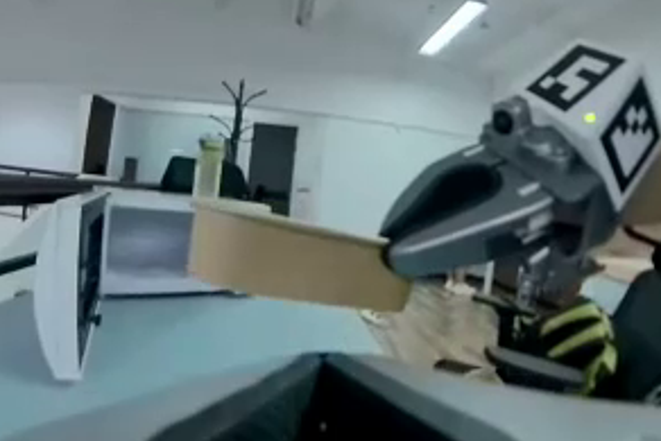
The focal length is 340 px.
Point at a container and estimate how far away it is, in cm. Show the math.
Location: (284, 258)
Endpoints: (288, 299), (307, 224)
Apparent span = √((307 - 288)² + (299 - 224)²) = 77 px
Actual span ≈ 4.5 cm
Distance = focal length × actual span / apparent span = 340 × 4.5 / 77 = 19.9 cm
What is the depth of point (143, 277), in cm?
78.9
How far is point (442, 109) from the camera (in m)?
4.887
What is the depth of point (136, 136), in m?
5.717
